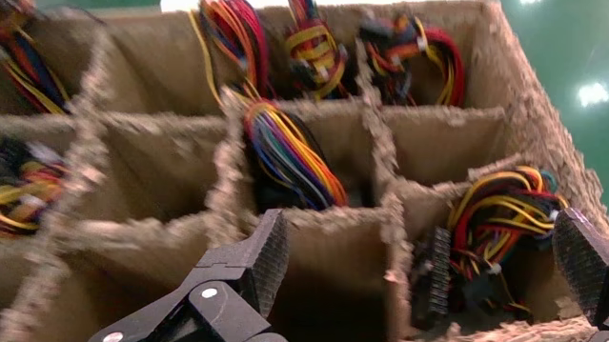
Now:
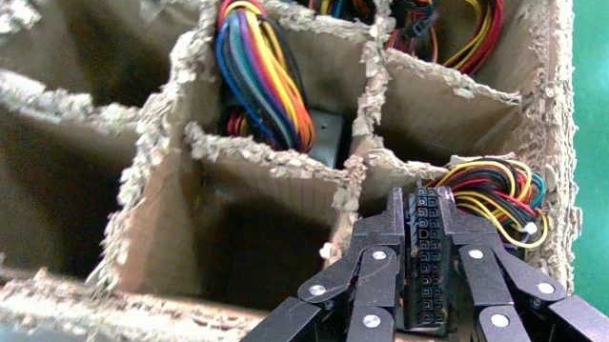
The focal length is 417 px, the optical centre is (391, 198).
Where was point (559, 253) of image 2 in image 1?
[593, 209]
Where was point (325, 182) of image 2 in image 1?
[371, 223]
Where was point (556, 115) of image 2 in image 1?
[537, 109]
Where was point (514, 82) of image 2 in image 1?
[493, 102]
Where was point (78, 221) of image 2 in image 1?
out of view
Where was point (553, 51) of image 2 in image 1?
[513, 66]
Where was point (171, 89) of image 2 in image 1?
[226, 186]
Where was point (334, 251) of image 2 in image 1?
[399, 275]
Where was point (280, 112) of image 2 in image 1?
[314, 180]
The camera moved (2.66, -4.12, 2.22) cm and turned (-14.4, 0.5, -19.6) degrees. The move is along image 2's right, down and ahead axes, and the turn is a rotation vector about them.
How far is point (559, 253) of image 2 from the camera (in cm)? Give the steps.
Match in image 1: (593, 209)
Lens distortion: small
Without the rotation = (593, 209) rotated by (14.4, -0.5, 19.6) degrees = (592, 173)
Parallax in y = 173 - 253 = -80 px
Pixels from centre = 173 - 198 = -25 px
Depth = (focal length * move down - pixels from centre * move ahead) / parallax = (417 * (-4.12) - (-25) * 2.22) / (-80) = (-1718.04 - (-55.5)) / (-80) = -1662.54 / (-80) = 20.8 cm
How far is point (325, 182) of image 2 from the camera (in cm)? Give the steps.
Match in image 1: (371, 223)
Lens distortion: small
Without the rotation = (371, 223) rotated by (14.4, -0.5, 19.6) degrees = (378, 110)
Parallax in y = 110 - 182 = -72 px
Pixels from centre = 110 - 198 = -88 px
Depth = (focal length * move down - pixels from centre * move ahead) / parallax = (417 * (-4.12) - (-88) * 2.22) / (-72) = (-1718.04 - (-195.36)) / (-72) = -1522.68 / (-72) = 21.1 cm
